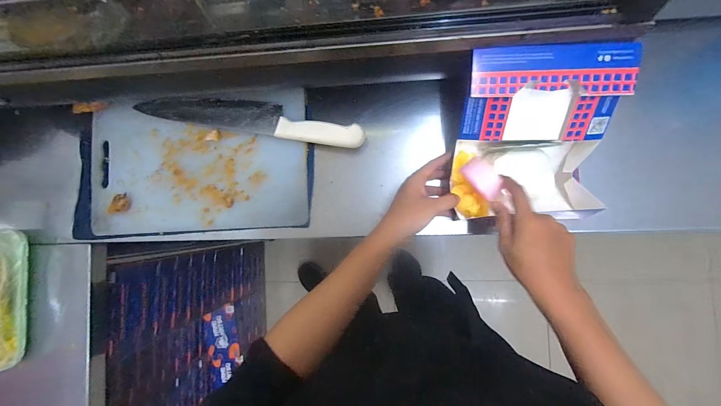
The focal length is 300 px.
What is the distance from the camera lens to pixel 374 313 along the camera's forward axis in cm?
61.4

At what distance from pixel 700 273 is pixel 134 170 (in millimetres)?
1879

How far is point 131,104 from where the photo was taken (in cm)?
47.2

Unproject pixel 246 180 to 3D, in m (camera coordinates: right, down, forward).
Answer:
(-0.172, -0.034, 0.458)

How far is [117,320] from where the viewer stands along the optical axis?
0.55 m

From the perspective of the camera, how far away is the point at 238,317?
101.0 cm

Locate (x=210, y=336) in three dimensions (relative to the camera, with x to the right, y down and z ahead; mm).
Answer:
(-488, 435, 990)

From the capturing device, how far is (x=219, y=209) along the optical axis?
0.46 metres

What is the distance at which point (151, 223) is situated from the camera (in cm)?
46.8

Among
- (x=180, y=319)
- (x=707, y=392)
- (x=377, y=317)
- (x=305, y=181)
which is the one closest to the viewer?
(x=305, y=181)

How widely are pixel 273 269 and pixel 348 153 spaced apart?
38.24 inches

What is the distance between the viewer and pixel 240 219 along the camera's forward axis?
457 millimetres

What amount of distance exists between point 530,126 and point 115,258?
768 millimetres

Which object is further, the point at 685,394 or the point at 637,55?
the point at 685,394

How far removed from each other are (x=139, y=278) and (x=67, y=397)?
0.58 m

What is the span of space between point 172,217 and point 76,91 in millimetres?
216

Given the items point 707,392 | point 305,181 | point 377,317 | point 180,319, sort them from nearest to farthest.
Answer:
point 305,181
point 377,317
point 180,319
point 707,392

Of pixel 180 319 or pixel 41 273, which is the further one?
pixel 180 319

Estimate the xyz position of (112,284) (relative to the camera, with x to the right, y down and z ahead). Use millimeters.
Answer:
(-435, 143, 533)

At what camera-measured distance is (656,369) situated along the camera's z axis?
4.924 ft

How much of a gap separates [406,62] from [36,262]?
644 millimetres

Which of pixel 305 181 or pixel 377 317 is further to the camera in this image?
pixel 377 317

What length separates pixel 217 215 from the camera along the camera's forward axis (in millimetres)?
461
